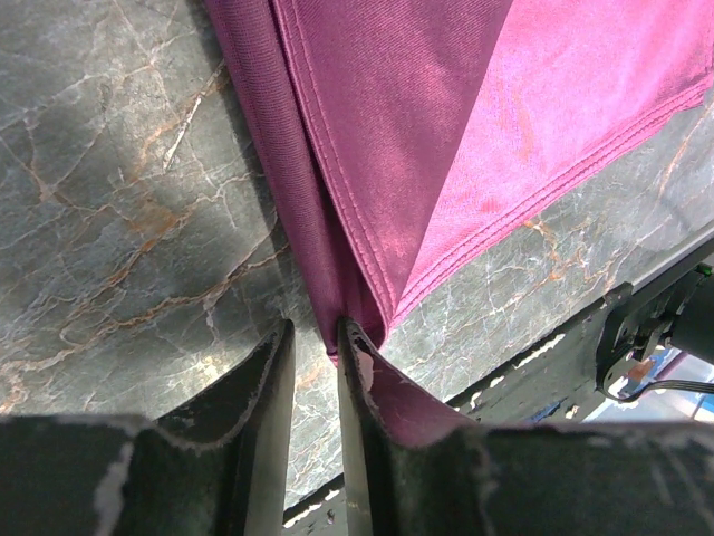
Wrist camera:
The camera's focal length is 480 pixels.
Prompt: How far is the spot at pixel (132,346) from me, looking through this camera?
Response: 4.7 inches.

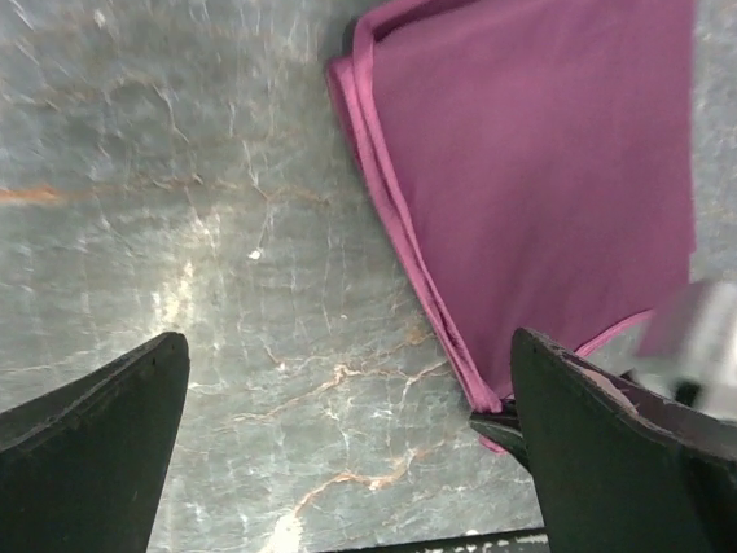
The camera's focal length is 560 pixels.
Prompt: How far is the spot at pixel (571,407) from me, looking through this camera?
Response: 4.2 inches.

